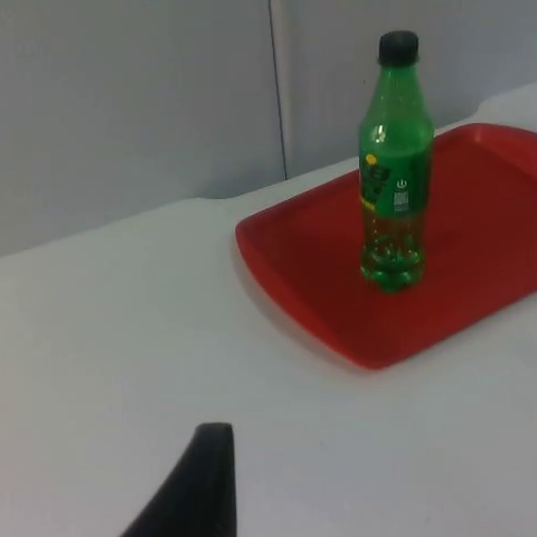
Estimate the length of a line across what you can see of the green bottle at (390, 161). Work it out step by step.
Real span ≈ 5.8 cm
Edges: (359, 161), (430, 161)
Span in the image = 430 - 359 = 71 px
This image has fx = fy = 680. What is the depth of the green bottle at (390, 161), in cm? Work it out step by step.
Depth = focal length * real span / span in the image = 680 * 5.8 / 71 = 55.5 cm
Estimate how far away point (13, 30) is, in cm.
63.8
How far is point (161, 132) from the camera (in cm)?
76.1
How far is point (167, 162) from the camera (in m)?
0.786
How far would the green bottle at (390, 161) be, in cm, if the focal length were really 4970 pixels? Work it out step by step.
Depth = focal length * real span / span in the image = 4970 * 5.8 / 71 = 406.0 cm
